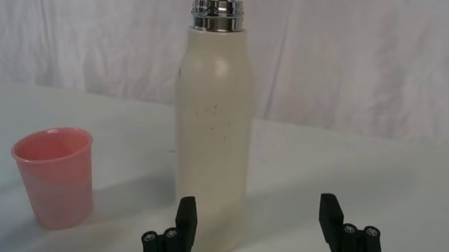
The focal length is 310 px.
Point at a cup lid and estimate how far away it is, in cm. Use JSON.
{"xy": [56, 177], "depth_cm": 28.0}
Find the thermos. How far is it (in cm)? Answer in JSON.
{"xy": [213, 138], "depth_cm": 24.6}
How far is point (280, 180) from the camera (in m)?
0.410
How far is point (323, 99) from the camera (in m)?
0.612
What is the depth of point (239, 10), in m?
0.241
